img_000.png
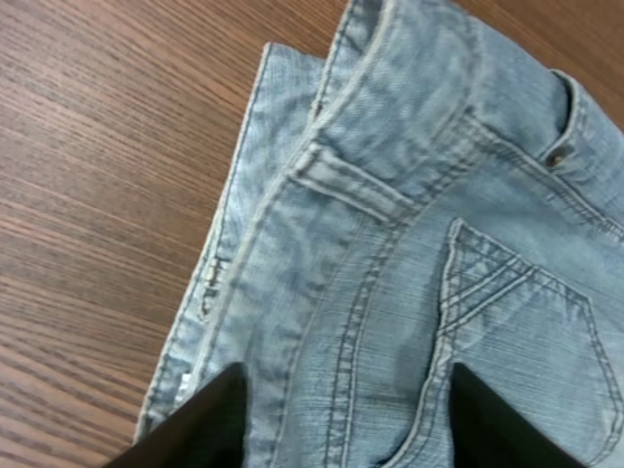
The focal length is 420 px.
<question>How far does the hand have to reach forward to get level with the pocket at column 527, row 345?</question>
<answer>I'd say 4.2 inches.</answer>
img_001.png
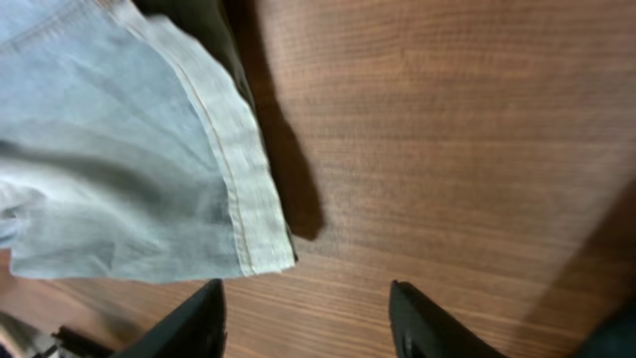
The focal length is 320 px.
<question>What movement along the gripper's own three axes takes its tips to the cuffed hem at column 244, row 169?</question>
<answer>It needs 1.5 inches to the left, 0.1 inches up and 3.5 inches forward.</answer>
